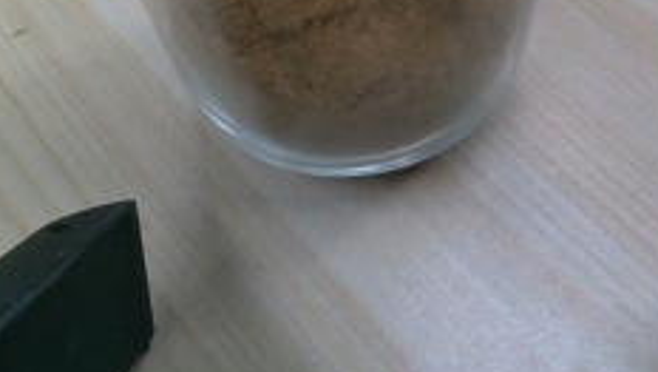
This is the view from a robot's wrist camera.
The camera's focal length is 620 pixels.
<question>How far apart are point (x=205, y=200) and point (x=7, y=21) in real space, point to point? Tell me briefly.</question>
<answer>It's about 0.078 metres.</answer>
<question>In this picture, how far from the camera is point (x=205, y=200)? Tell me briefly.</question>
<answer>That's 0.138 metres.</answer>
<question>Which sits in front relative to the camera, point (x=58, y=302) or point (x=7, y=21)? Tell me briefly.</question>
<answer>Point (x=58, y=302) is nearer the lens.</answer>
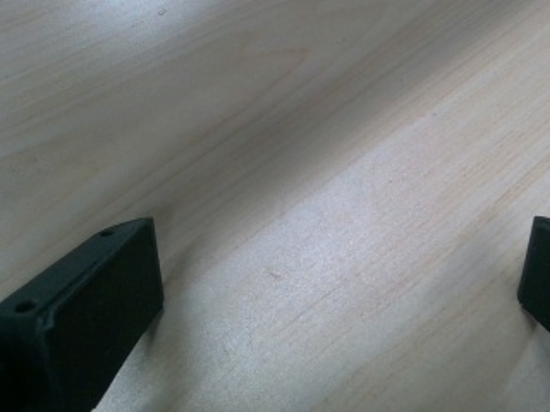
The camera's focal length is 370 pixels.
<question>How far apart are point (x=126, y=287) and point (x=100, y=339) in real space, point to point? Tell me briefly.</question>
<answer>It's about 0.011 metres.</answer>
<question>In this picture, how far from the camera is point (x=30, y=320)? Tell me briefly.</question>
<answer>That's 0.055 metres.</answer>
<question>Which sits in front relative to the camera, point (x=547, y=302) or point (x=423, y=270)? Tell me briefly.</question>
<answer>Point (x=547, y=302) is nearer the lens.</answer>
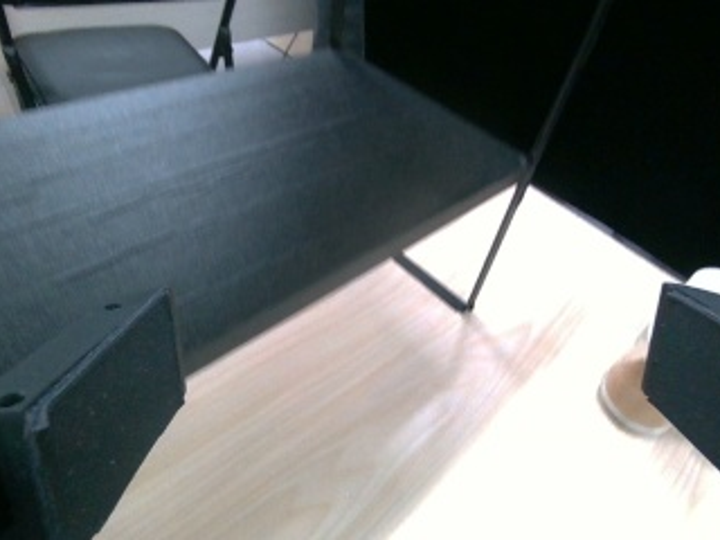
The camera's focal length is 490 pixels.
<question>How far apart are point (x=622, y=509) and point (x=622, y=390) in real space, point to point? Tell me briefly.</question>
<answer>It's about 0.079 metres.</answer>
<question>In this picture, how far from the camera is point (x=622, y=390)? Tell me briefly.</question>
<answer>That's 0.345 metres.</answer>
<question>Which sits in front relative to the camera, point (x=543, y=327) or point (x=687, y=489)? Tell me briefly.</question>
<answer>Point (x=687, y=489) is nearer the lens.</answer>
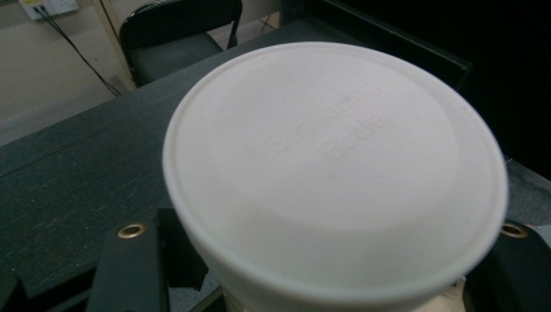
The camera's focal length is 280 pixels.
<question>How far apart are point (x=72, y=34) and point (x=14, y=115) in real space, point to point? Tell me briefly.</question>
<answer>It's about 0.532 metres.</answer>
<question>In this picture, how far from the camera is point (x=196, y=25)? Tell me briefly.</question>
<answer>That's 1.015 metres.</answer>
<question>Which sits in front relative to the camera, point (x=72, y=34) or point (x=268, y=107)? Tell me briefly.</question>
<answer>Point (x=268, y=107) is nearer the lens.</answer>
